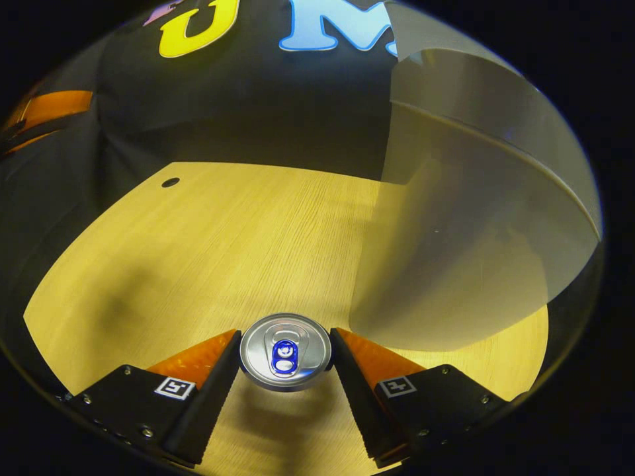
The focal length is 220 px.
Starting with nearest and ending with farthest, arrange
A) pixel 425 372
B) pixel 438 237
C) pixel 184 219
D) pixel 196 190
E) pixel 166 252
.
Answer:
1. pixel 425 372
2. pixel 438 237
3. pixel 166 252
4. pixel 184 219
5. pixel 196 190

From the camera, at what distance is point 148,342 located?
0.18 meters

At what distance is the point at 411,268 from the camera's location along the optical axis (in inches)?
4.90

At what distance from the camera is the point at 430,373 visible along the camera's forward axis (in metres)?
0.07

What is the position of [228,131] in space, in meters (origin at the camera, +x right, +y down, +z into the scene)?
(-0.205, -0.302, 0.423)

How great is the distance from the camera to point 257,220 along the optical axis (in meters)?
0.36

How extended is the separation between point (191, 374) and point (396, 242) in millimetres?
144

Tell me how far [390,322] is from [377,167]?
382mm

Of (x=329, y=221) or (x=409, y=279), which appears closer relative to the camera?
(x=409, y=279)

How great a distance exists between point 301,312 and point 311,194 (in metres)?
0.27

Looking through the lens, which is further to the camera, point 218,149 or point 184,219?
point 218,149

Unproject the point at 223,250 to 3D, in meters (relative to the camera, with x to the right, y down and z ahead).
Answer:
(-0.145, 0.022, 0.303)

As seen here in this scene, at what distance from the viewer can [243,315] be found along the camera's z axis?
0.23 meters

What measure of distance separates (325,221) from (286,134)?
24.9cm

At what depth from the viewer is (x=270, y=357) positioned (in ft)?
0.36

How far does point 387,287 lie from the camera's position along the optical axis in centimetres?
14.8

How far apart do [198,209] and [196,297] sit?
8.75 inches

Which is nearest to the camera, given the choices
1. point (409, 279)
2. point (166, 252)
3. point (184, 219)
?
point (409, 279)

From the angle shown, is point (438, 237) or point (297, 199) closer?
point (438, 237)

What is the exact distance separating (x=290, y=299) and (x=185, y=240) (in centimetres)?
21.8

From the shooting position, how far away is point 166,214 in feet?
1.18

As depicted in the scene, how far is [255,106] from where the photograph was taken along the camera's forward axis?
0.36 m

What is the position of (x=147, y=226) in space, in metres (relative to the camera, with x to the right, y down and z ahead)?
(-0.345, -0.031, 0.331)
